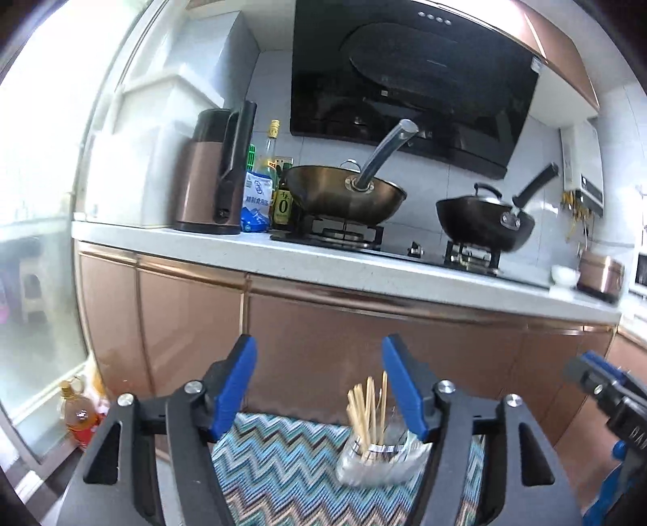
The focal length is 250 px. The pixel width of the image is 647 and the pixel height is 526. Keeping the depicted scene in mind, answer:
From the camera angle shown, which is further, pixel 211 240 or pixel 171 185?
pixel 171 185

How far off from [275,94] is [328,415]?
114.4 cm

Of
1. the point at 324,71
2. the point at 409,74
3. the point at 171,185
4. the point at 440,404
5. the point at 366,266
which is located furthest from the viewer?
the point at 324,71

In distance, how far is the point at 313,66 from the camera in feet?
2.012

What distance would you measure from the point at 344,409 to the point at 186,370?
1.131 ft

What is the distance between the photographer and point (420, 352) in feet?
1.322

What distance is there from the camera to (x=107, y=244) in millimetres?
404

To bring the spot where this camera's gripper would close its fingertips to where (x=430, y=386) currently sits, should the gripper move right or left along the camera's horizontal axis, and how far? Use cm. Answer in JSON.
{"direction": "right", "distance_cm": 4.0}

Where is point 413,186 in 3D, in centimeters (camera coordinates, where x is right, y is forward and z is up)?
(36.9, 89.3, 34.0)

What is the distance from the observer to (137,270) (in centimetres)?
41.4

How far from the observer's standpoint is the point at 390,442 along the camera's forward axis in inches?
11.85

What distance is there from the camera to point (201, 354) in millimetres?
438

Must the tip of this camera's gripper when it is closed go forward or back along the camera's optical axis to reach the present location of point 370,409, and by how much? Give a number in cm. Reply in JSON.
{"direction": "forward", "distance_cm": 19.1}

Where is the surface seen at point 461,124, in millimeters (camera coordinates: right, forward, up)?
(515, 682, 543)

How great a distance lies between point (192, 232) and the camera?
0.418 meters

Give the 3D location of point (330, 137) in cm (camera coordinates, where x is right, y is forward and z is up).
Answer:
(3.9, 86.2, 52.0)

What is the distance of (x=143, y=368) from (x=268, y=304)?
402 mm

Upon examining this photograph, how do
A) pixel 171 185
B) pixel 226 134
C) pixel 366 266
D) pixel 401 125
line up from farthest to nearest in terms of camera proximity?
pixel 171 185
pixel 226 134
pixel 366 266
pixel 401 125

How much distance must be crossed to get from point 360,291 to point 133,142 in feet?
1.828

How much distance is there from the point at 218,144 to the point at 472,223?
0.620 meters

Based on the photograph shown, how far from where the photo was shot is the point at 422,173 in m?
0.879

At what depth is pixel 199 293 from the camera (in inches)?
16.17

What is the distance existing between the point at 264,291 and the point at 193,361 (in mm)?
235

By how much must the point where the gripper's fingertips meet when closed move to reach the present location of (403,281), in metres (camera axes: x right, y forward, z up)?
(0.129, 0.241, 0.021)

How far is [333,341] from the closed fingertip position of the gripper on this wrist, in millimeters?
291

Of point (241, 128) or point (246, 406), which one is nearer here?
point (241, 128)

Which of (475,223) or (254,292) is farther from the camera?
(475,223)
